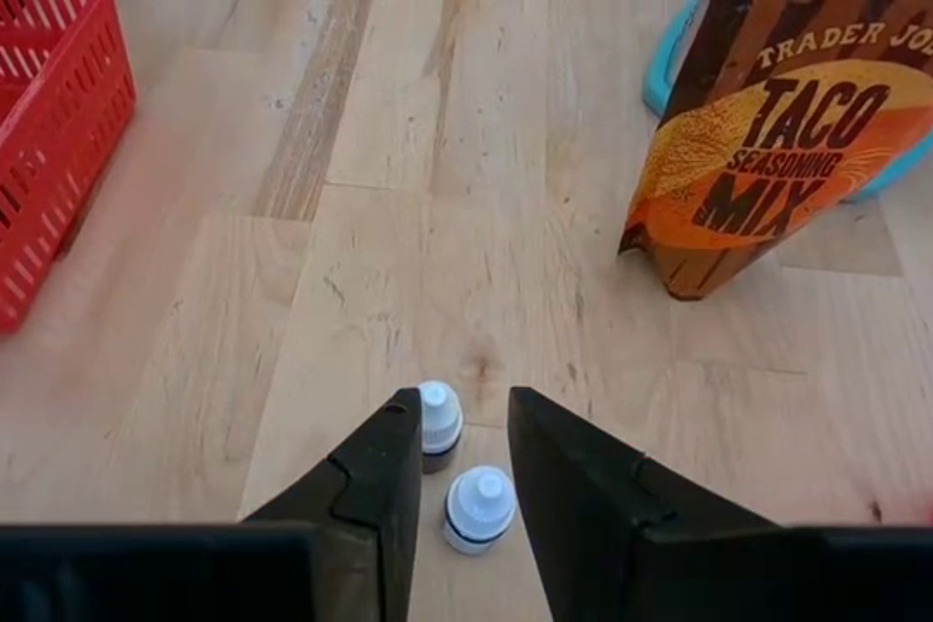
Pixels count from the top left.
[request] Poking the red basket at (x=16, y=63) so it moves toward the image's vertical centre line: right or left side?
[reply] Left
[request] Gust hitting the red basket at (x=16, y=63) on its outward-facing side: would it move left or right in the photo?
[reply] Right
